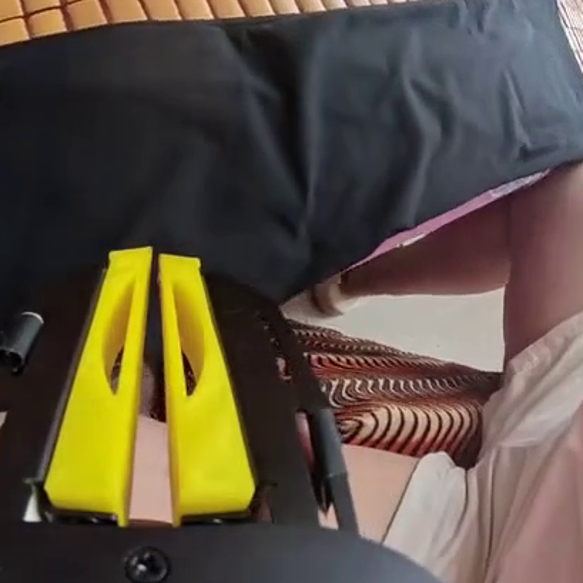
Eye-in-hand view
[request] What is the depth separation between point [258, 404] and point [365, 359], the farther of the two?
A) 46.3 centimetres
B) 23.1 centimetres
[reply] A
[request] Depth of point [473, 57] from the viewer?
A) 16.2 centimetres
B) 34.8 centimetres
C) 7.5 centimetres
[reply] B
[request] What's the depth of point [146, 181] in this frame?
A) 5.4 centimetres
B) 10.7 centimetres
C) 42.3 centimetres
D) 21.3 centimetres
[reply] D
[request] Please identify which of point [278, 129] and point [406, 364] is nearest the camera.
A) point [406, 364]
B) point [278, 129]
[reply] B
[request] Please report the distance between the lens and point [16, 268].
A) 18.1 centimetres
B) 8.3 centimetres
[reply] A
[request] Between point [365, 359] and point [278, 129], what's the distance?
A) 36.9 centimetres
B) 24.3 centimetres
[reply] A
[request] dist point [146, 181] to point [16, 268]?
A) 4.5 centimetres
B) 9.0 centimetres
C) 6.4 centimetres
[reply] B
